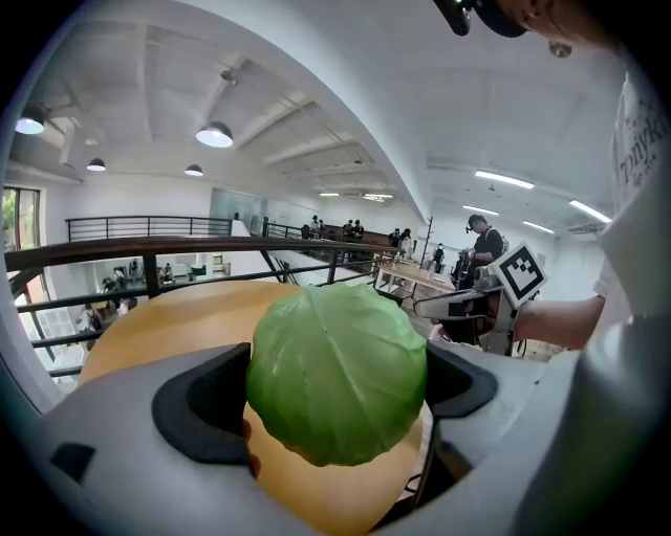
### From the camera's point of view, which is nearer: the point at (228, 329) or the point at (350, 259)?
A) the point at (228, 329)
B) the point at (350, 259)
A

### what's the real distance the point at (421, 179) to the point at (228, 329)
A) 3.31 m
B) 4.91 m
B

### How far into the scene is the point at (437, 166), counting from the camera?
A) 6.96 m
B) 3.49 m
B

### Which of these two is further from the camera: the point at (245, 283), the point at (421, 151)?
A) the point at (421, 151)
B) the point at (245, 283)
A

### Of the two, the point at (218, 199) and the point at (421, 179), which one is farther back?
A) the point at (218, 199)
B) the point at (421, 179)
A

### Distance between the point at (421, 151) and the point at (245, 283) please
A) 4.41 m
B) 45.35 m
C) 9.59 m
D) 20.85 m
A

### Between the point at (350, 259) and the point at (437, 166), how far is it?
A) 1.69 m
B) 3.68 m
B

